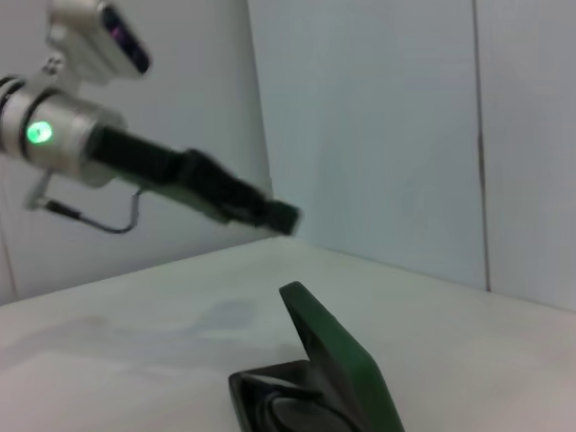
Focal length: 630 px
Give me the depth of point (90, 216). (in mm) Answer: 809 millimeters
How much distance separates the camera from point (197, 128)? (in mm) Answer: 884 millimeters
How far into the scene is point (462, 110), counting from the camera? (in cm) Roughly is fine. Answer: 60 centimeters
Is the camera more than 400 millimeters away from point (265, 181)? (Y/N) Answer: Y
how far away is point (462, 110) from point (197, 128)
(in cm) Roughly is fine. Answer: 41 centimeters
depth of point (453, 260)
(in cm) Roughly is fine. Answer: 65 centimeters
